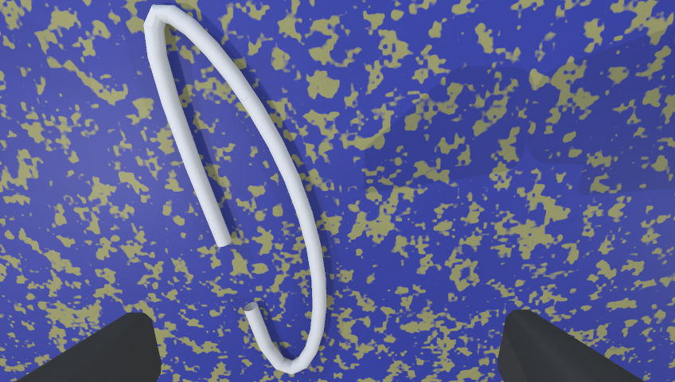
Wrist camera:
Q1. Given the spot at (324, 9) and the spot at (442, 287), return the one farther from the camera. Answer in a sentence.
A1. It's the spot at (442, 287).

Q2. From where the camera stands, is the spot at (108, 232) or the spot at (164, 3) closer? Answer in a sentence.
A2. The spot at (164, 3) is nearer.

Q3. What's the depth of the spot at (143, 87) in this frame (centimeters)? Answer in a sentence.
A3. I'd say 12.5 cm.

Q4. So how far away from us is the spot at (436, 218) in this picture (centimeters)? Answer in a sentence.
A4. I'd say 14.1 cm.

